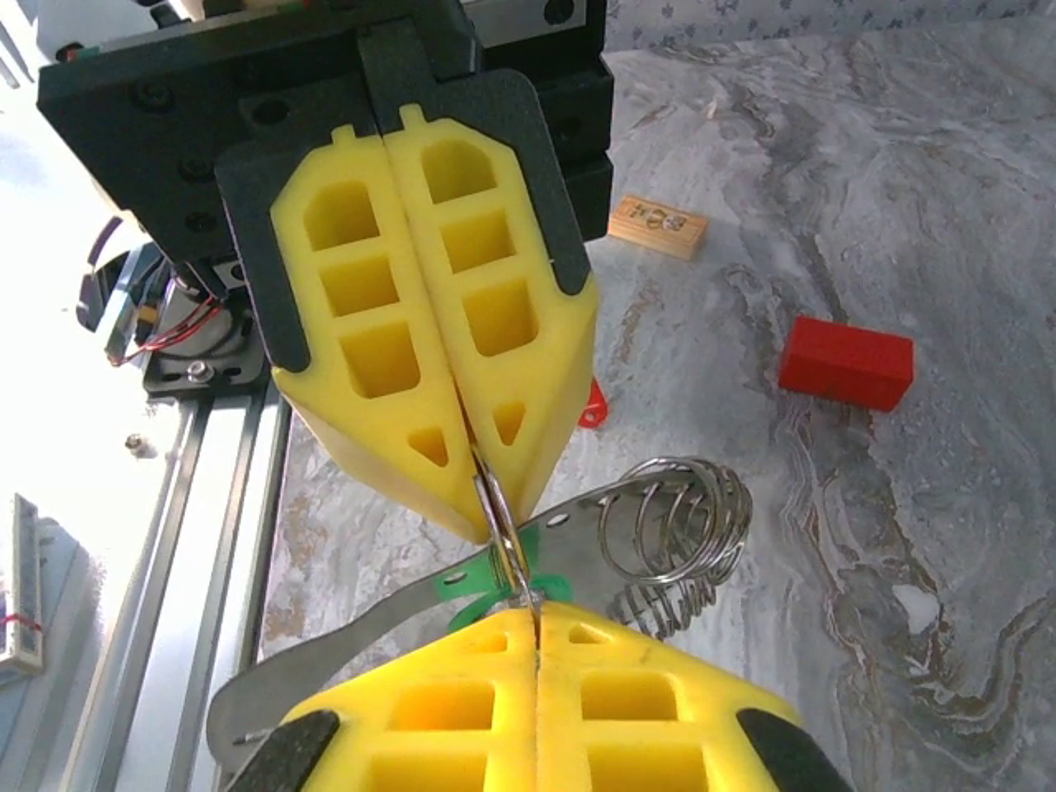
the chunky red block at (845, 363) real width ... 40 mm
farther one between the printed tile at (657, 223) and the chunky red block at (845, 363) ... the printed tile
